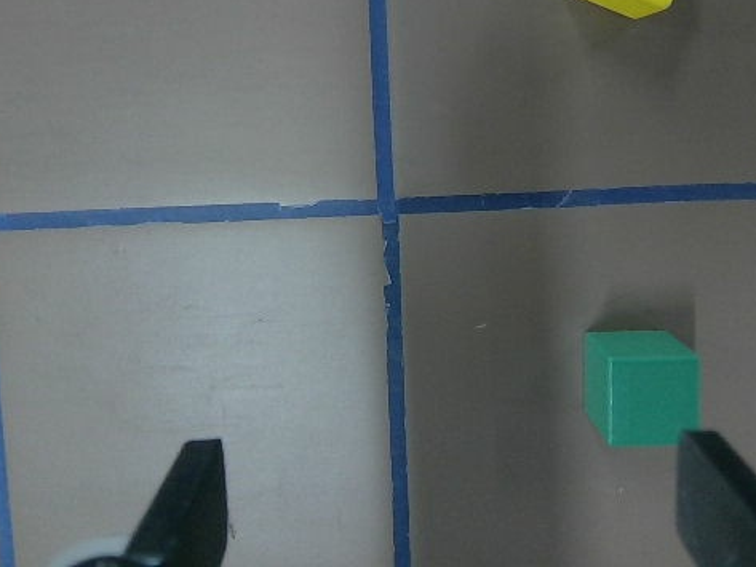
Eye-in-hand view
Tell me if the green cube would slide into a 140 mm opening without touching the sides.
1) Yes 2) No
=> 1
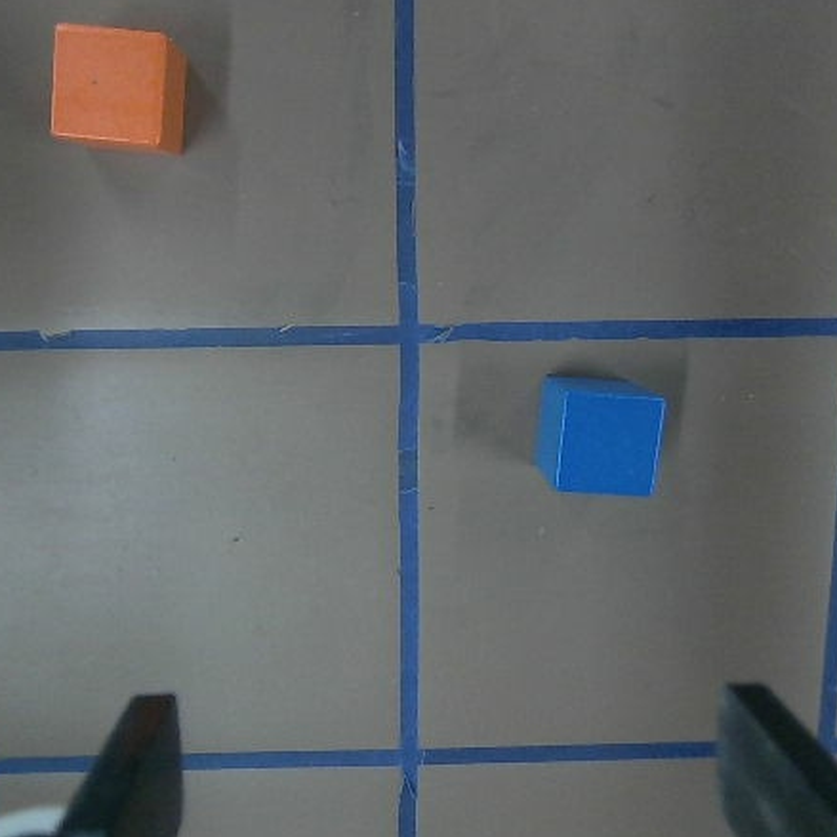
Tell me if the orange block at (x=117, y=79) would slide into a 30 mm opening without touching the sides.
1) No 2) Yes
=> 1
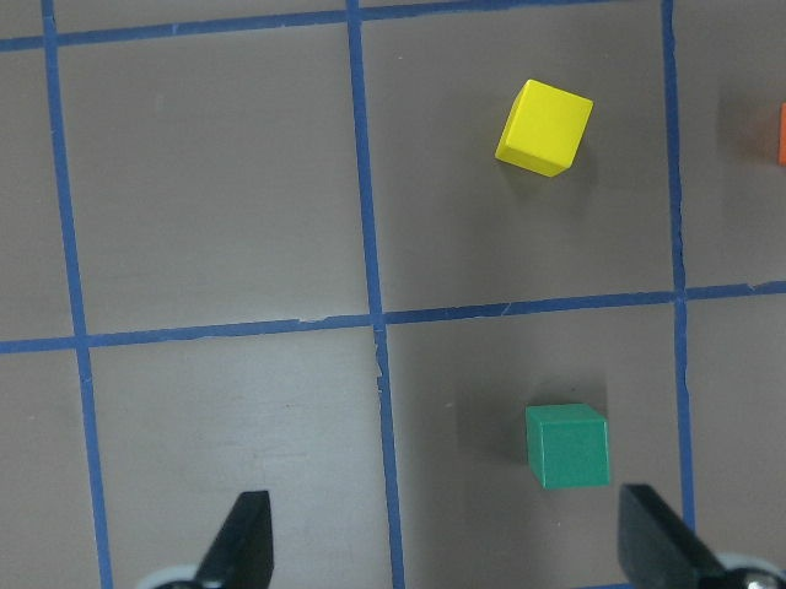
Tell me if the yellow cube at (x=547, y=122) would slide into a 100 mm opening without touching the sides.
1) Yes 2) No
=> 1
